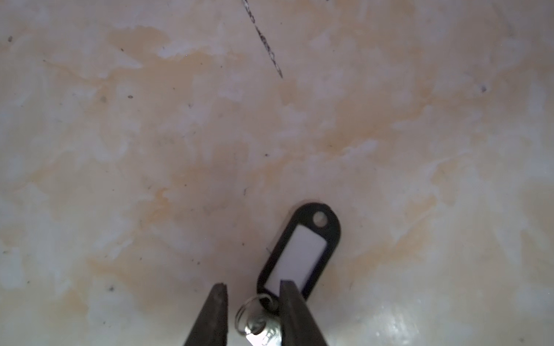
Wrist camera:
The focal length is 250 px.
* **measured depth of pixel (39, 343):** 103 millimeters
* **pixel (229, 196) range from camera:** 109 millimeters
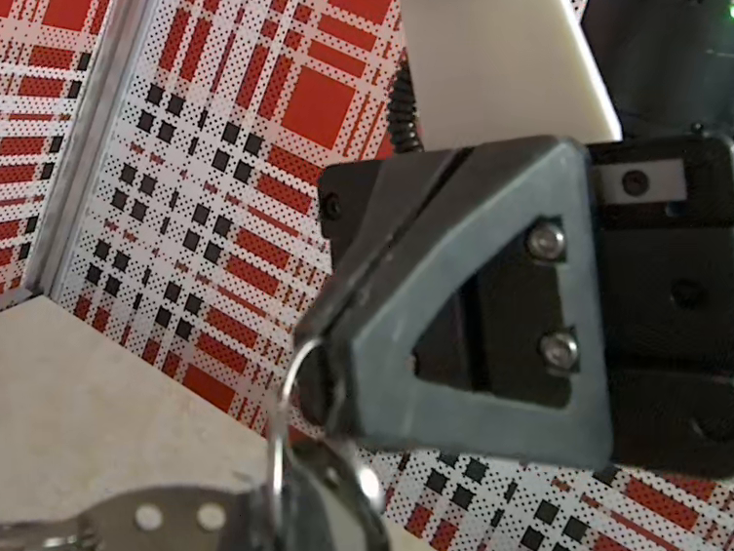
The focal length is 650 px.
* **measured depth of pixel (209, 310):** 809 millimeters
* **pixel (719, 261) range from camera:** 154 millimeters
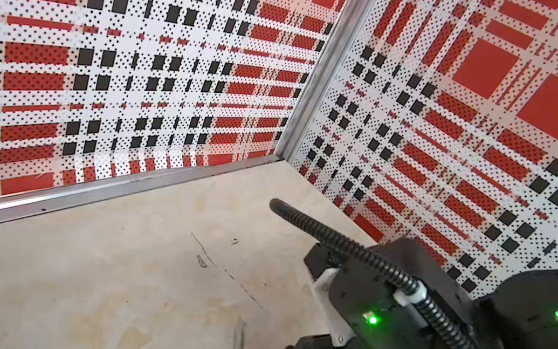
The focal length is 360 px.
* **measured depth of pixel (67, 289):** 369 millimeters
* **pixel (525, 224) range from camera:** 665 millimeters
